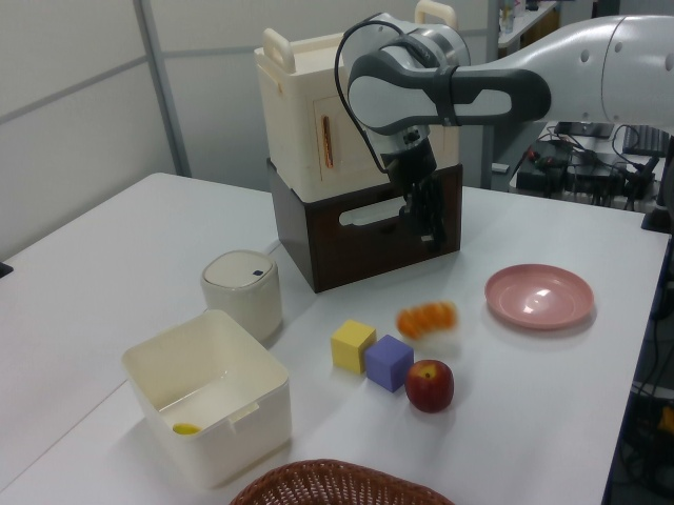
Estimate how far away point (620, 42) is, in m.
0.631
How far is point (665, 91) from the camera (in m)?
0.612
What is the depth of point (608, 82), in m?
0.641
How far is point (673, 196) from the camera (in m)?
0.600
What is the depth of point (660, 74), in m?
0.608
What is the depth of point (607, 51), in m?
0.638
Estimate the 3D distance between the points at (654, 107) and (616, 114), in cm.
3.9
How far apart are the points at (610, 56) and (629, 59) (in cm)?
1.9
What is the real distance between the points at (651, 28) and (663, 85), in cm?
5.9
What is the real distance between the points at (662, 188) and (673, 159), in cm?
3.0
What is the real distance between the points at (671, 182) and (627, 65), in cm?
12.3
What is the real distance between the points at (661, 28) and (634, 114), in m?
0.082
